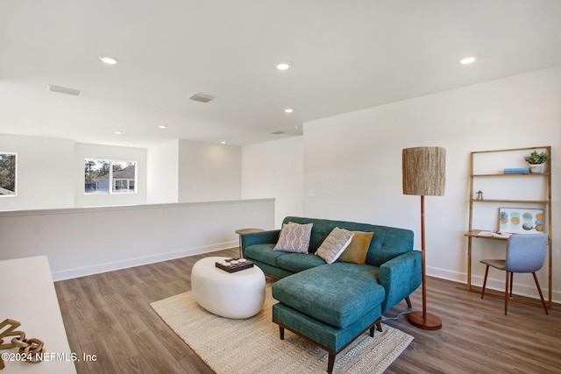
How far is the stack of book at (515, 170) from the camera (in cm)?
312.1
